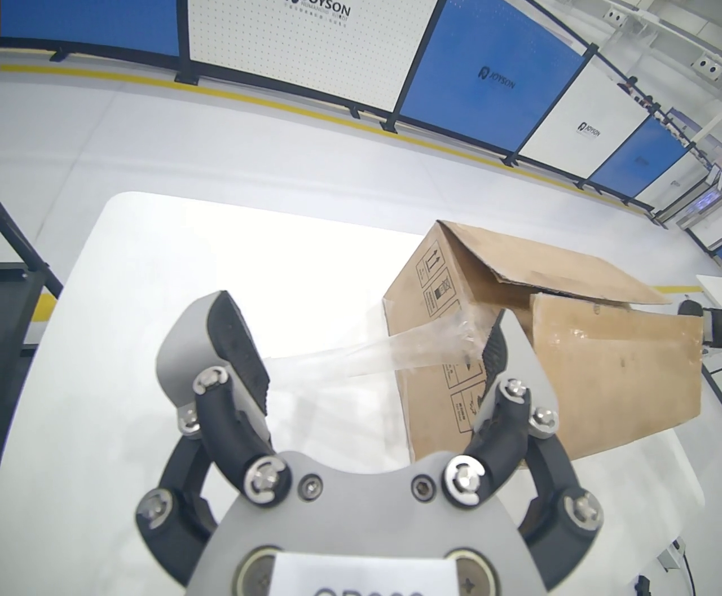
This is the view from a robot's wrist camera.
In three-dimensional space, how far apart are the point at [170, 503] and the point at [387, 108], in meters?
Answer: 2.558
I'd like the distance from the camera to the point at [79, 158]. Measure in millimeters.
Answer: 1056
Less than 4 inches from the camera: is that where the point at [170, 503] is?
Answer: yes
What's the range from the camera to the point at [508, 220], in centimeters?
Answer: 201.0
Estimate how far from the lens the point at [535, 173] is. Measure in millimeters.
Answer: 2808
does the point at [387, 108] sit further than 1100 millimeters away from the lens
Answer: yes
